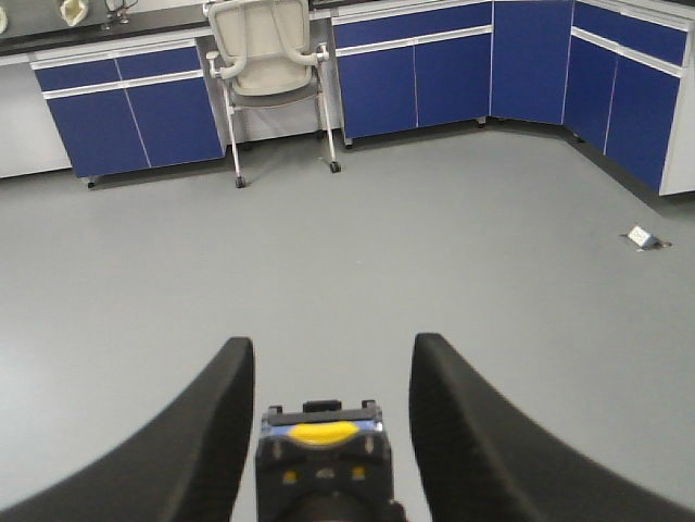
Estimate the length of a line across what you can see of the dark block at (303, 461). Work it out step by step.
Actual size ~ 2.9 cm
Endpoints: (255, 461), (392, 461)
Size in the image = 392 - 255 = 137 px
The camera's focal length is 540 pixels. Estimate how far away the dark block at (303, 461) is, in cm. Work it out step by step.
Distance = focal length * actual size / size in the image = 540 * 2.9 / 137 = 11.4 cm
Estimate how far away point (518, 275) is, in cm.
179.5
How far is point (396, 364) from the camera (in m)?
1.514
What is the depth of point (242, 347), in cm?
11.1
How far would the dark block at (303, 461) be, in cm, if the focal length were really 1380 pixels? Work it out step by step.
Distance = focal length * actual size / size in the image = 1380 * 2.9 / 137 = 29.2 cm
